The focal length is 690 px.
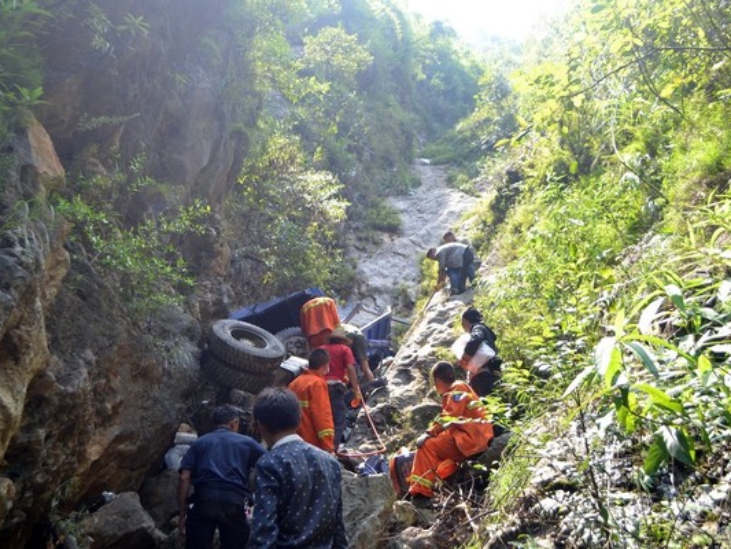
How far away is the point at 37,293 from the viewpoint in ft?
14.3

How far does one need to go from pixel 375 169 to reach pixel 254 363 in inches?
644

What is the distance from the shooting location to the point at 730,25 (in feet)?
16.4

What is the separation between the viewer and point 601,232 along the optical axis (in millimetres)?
6570

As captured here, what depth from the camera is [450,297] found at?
1057 cm

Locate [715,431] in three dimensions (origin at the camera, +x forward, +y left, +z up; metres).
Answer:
(2.52, -1.29, -0.58)

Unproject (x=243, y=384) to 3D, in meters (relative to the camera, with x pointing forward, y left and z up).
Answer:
(7.58, 1.34, -1.22)

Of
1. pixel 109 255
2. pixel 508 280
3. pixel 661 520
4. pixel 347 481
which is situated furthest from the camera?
pixel 508 280

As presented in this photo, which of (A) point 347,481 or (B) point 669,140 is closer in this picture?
(A) point 347,481

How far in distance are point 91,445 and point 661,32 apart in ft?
17.9

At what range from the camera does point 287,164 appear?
14414 mm

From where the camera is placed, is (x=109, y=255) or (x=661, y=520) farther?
(x=109, y=255)

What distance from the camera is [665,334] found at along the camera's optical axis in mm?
4035

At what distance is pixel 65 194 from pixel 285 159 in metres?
7.77

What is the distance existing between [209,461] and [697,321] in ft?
12.2

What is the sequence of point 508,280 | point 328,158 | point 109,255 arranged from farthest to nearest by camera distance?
point 328,158
point 508,280
point 109,255

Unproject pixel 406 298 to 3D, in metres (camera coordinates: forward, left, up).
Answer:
(14.72, -0.88, -0.51)

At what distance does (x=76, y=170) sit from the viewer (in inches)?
278

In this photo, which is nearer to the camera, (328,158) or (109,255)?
(109,255)

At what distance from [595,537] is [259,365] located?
204 inches

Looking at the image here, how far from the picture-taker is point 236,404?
7.90 meters

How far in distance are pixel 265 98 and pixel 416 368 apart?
578 centimetres

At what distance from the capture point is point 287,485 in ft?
10.4
